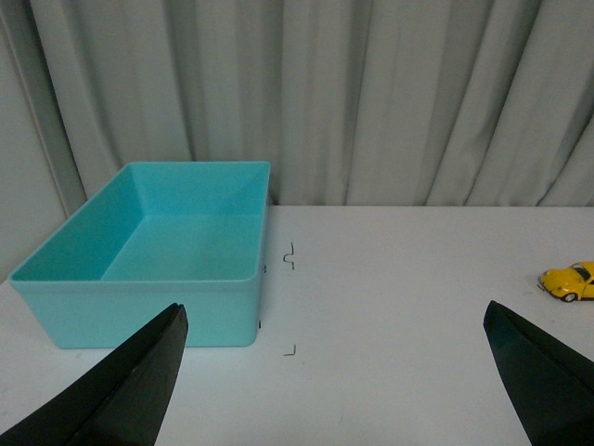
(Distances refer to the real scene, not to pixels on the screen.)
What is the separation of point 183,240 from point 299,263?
19.1 cm

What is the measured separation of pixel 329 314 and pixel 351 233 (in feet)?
0.644

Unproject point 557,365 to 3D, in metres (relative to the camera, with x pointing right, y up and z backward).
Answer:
(0.054, -0.028, -0.076)

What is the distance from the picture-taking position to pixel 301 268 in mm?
530

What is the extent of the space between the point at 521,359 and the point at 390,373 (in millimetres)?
327

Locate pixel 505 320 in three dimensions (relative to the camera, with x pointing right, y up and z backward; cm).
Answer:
(5.3, -2.3, -9.3)

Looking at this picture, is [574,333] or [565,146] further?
[565,146]

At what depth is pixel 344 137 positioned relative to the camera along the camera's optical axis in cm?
58.9

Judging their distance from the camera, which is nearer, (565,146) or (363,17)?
(363,17)

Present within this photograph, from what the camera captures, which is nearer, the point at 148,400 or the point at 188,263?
the point at 148,400

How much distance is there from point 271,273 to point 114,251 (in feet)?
0.778

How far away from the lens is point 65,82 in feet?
1.703

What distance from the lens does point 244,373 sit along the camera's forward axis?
0.381 metres

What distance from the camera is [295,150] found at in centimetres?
59.6

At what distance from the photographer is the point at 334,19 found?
1.607 feet

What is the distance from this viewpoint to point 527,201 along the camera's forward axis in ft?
2.125

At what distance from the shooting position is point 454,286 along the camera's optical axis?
1.662 ft
